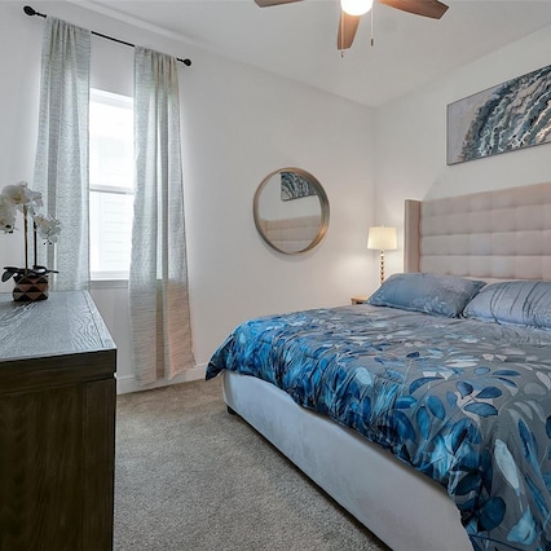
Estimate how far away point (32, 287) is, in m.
1.677
